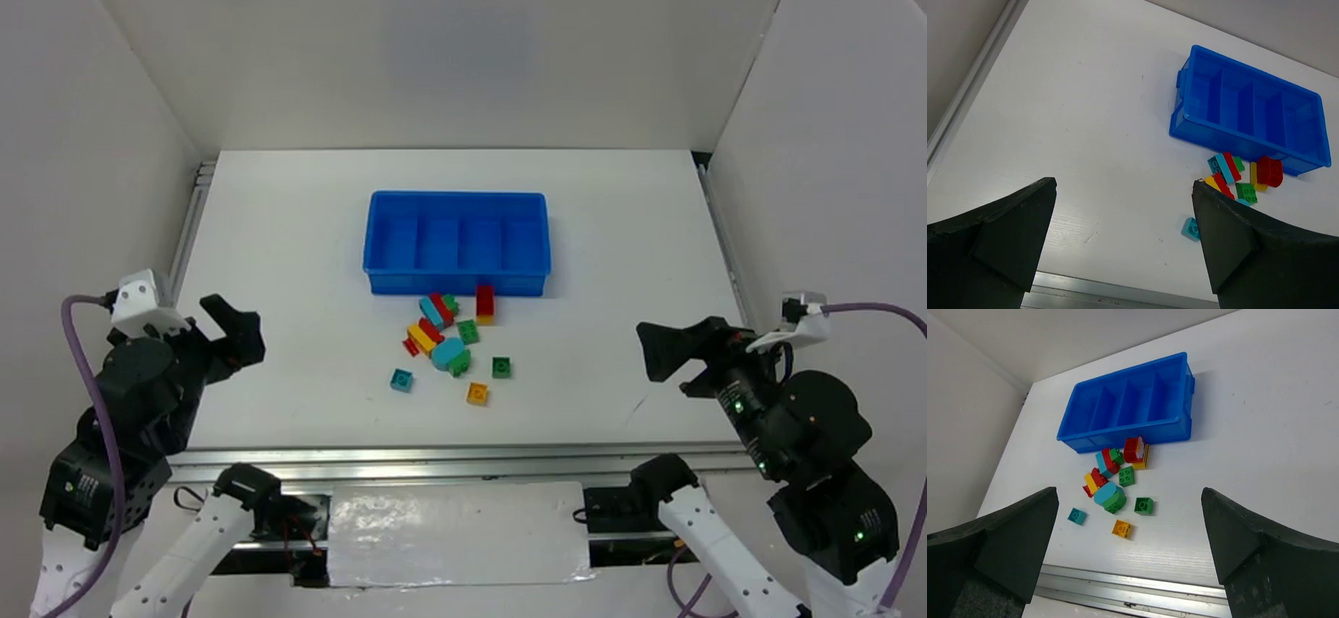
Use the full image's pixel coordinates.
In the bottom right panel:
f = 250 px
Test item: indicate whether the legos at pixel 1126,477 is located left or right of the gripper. left
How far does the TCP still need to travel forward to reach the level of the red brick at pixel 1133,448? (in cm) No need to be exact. 30
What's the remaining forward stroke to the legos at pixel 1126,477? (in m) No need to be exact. 0.26
